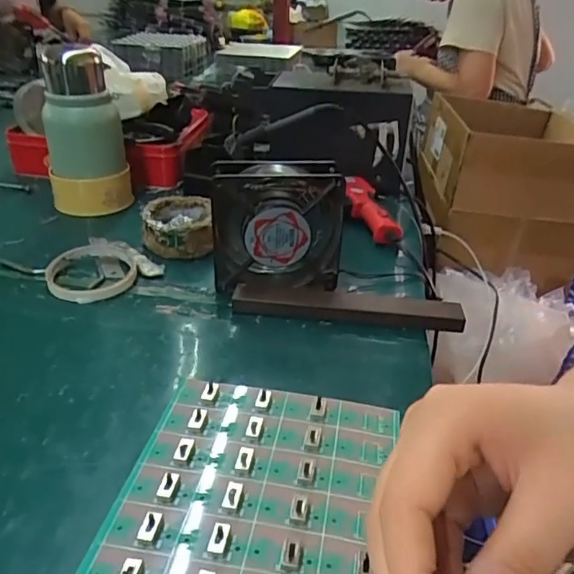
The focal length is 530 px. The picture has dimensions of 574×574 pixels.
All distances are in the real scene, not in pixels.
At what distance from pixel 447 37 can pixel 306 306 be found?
103.3 cm

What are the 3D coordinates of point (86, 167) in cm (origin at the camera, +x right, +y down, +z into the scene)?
(-24.0, -14.2, 63.7)

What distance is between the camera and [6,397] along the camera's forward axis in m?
0.39

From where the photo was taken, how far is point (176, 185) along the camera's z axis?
0.72m

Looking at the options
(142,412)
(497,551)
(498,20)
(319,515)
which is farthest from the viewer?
(498,20)

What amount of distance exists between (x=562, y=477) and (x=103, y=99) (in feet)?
1.97

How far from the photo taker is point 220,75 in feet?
4.64

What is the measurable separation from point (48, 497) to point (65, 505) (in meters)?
0.01

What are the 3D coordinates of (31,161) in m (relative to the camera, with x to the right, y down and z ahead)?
(-0.342, -0.167, 0.715)

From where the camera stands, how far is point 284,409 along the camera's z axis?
0.951 feet

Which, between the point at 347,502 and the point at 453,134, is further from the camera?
the point at 453,134

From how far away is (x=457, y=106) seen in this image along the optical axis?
3.673ft

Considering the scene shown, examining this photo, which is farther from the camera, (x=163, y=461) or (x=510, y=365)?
(x=510, y=365)

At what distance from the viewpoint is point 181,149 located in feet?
2.31

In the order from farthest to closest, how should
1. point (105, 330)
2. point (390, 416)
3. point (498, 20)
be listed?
point (498, 20) > point (105, 330) > point (390, 416)

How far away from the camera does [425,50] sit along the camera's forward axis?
1.54 m

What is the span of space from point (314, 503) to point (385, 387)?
0.623 ft

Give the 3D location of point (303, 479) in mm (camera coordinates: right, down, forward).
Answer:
(8, 90, 248)

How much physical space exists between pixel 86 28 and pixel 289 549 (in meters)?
1.92

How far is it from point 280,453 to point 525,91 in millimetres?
1385

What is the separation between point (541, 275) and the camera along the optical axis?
96.4 cm

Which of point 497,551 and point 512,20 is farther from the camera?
point 512,20

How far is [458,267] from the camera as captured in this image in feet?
2.86
